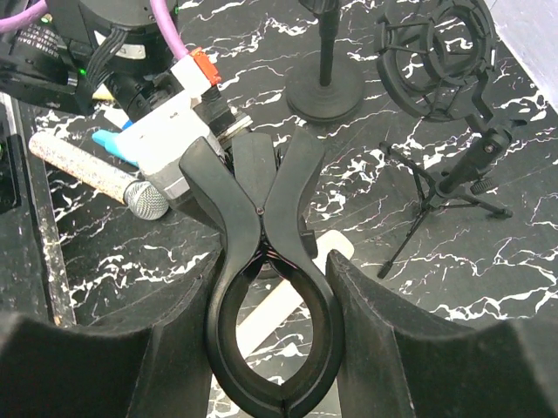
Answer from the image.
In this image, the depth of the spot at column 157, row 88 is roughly 0.249 meters.
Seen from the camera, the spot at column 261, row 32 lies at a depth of 0.543 meters.
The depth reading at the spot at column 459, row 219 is 0.432 meters.
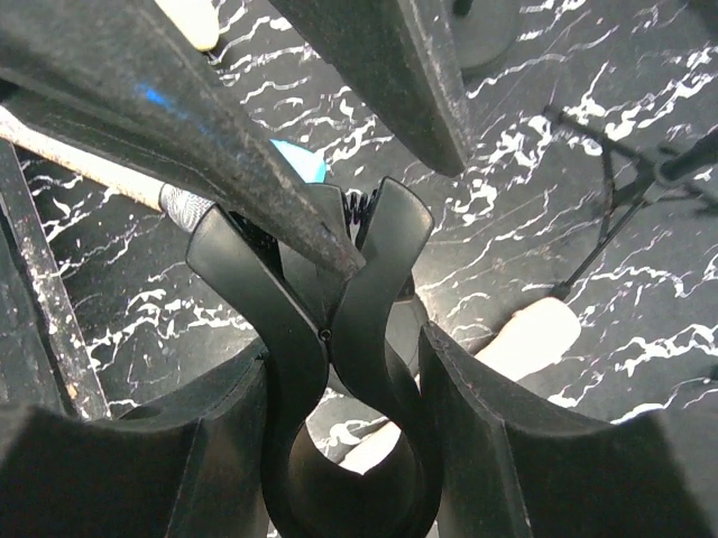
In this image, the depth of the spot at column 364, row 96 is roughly 0.097 meters.
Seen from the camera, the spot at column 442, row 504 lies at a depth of 0.103 meters.
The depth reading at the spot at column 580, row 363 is 0.375 meters.
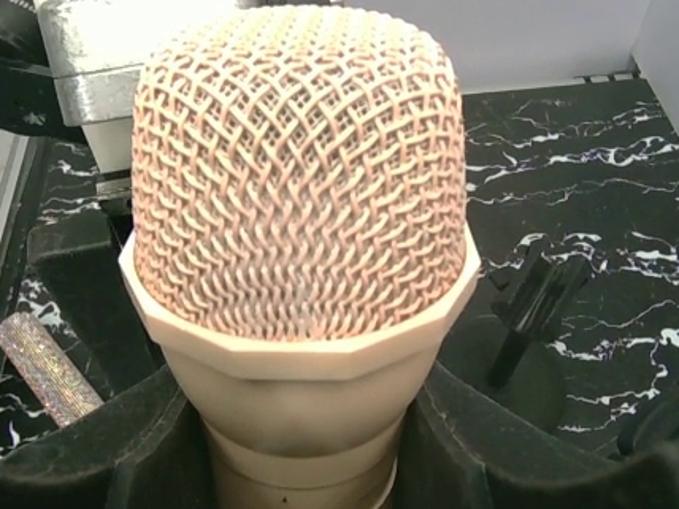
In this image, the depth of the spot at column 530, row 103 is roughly 0.731 meters.
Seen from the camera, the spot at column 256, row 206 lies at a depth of 0.070 meters.
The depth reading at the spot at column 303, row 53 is 0.071 meters.
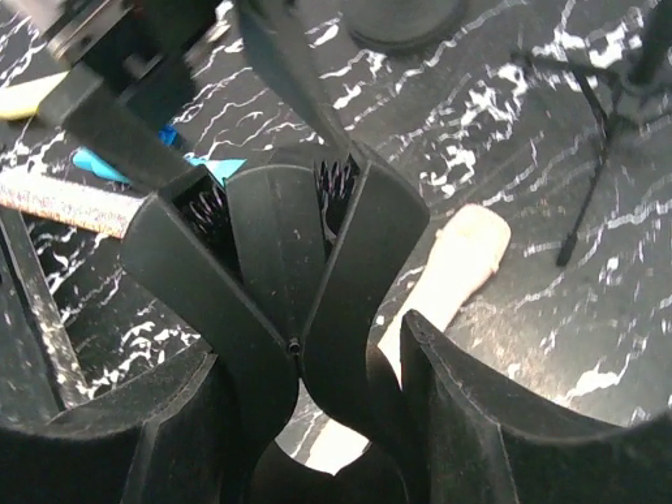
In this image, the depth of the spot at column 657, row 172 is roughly 0.373 meters.
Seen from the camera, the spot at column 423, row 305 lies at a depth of 0.362 meters.
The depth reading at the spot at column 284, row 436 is 0.398 meters.
